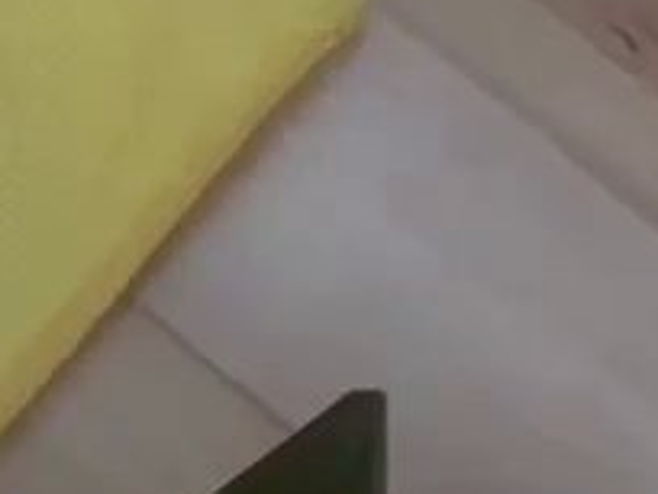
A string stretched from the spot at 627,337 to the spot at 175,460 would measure seventy-two millimetres.
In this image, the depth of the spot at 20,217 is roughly one hundred sixty-four millimetres.
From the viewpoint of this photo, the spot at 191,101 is one hundred sixty-seven millimetres away.
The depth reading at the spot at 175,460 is one hundred sixty millimetres.
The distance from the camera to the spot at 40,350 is one hundred sixty-two millimetres.
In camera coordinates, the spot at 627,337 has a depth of one hundred sixty-four millimetres.
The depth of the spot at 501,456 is one hundred sixty-one millimetres.
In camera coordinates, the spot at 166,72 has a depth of one hundred sixty-eight millimetres.
